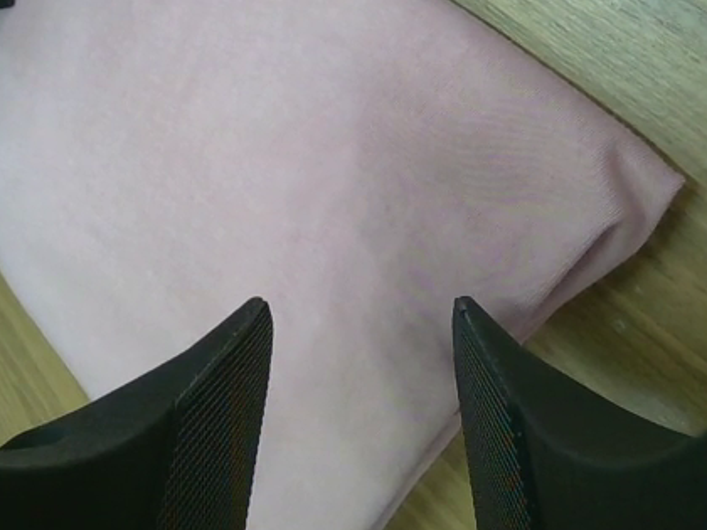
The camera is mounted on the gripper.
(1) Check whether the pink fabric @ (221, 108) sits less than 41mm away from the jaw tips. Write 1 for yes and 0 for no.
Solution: 0
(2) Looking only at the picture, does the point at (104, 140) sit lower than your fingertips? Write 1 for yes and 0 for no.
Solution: 0
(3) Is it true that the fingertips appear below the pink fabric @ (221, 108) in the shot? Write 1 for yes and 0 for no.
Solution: 1
